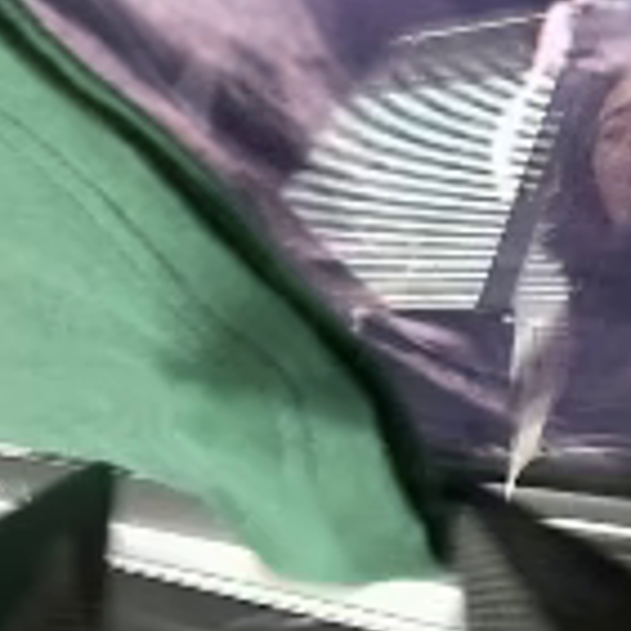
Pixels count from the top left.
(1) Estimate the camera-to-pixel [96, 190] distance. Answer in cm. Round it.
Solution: 16 centimetres.
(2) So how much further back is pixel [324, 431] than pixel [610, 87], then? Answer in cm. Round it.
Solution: Roughly 5 centimetres.
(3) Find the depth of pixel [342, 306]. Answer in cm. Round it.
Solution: I'd say 17 centimetres.
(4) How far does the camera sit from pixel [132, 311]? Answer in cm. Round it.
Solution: Looks like 19 centimetres.
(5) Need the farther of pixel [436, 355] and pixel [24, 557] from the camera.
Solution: Pixel [436, 355], I'd say.
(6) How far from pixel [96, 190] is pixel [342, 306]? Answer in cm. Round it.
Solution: Just about 4 centimetres.
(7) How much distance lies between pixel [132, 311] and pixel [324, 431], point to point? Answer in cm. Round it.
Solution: Best guess: 5 centimetres.
